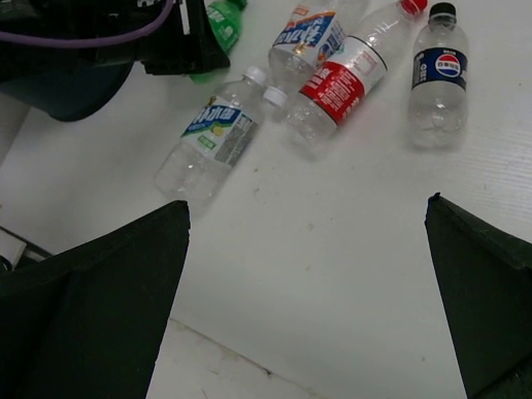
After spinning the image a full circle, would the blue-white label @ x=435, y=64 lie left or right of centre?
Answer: Right
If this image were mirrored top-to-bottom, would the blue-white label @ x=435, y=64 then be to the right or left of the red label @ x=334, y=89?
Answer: Right
